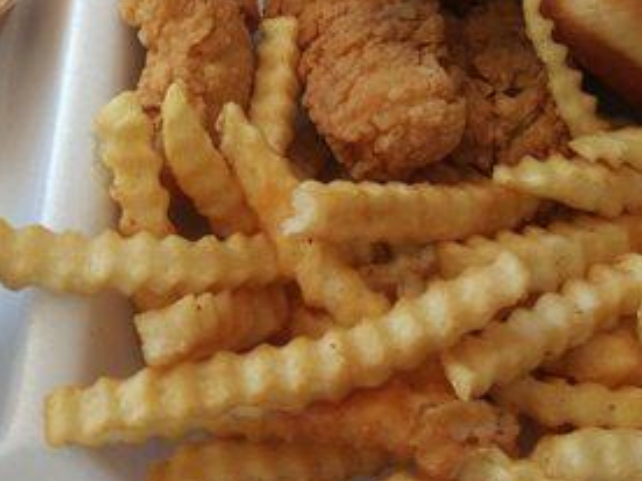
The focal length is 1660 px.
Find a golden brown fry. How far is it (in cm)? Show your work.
Location: (282, 368)
Endpoints: (45, 433), (524, 293)
Span in the image = √((524 − 45)² + (433 − 293)²) = 499 px
Real span ≈ 9.0 cm
Distance = focal length × real span / span in the image = 1660 × 9.0 / 499 = 29.9 cm
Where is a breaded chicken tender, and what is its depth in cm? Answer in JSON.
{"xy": [396, 3], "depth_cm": 35.7}
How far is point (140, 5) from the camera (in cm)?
35.2
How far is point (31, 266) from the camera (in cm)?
30.9
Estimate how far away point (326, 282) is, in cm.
31.2
